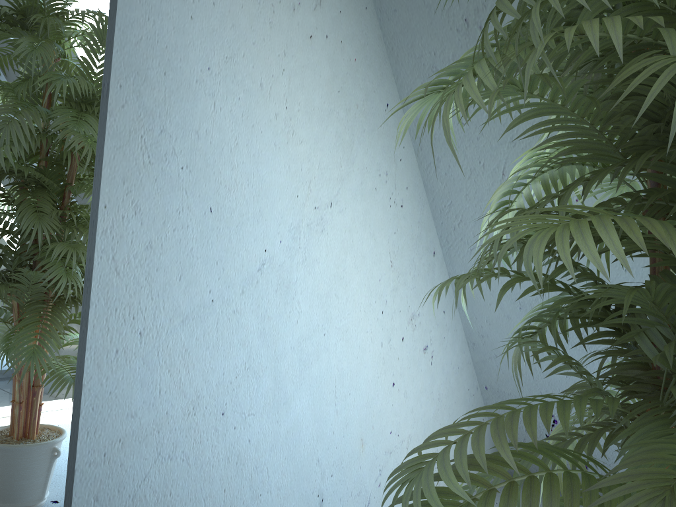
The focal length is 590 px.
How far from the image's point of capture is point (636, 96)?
797 millimetres

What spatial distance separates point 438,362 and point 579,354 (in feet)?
1.75

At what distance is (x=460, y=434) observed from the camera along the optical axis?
696mm

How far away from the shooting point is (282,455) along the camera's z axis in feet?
5.49

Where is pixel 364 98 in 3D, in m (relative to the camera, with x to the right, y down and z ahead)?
(0.08, -0.50, 1.90)

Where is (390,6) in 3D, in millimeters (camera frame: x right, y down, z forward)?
(169, -794, 1886)

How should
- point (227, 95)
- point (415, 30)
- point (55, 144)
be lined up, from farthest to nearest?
point (415, 30) → point (227, 95) → point (55, 144)

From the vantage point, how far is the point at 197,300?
142cm

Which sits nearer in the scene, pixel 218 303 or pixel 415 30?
pixel 218 303

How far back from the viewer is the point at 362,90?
189 cm

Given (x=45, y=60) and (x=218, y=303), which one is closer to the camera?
(x=45, y=60)

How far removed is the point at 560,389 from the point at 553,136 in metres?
1.75

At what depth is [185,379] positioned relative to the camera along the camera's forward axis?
1.40 metres

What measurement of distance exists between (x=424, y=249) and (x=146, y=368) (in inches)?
48.0

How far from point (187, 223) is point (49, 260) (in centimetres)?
33

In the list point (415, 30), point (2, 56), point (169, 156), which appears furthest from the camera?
point (415, 30)

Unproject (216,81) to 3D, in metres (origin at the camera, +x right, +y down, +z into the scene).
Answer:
(-0.30, -0.42, 1.43)

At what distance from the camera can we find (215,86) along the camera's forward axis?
1.43 metres

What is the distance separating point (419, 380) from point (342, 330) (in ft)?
1.78

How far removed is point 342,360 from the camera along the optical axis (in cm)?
187

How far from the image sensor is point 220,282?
1471 mm

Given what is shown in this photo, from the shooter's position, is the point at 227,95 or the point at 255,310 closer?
the point at 227,95

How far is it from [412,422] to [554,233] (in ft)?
4.91
